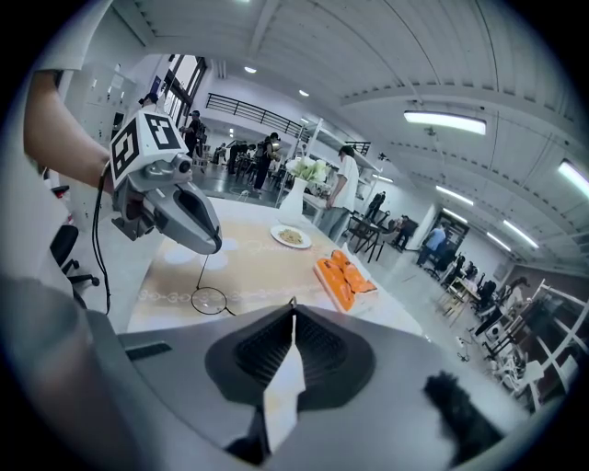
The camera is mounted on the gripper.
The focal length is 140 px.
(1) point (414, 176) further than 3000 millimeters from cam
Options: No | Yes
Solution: Yes
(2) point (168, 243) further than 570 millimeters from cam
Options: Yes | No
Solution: No
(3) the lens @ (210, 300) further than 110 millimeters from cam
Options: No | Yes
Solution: Yes
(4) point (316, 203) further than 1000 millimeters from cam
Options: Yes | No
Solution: Yes
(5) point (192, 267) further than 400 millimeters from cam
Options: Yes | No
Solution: No
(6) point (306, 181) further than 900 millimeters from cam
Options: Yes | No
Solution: No
